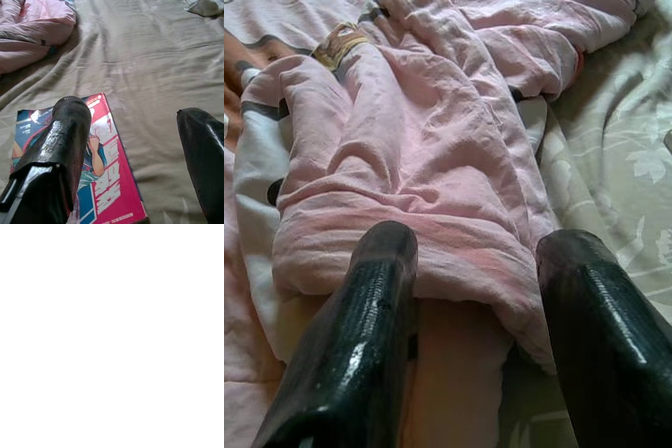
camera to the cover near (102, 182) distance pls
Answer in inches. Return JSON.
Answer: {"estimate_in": 9.0}
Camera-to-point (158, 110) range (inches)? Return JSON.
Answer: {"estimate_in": 11.9}
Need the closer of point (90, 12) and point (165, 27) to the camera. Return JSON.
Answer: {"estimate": "point (165, 27)"}
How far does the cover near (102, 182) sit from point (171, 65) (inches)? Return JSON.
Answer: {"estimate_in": 10.9}
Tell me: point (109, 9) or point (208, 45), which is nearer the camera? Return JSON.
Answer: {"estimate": "point (208, 45)"}
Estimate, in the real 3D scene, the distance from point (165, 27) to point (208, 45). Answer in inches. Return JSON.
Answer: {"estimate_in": 5.4}
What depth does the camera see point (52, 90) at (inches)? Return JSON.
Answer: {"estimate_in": 14.6}
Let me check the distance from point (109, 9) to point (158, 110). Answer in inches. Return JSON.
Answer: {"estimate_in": 18.3}
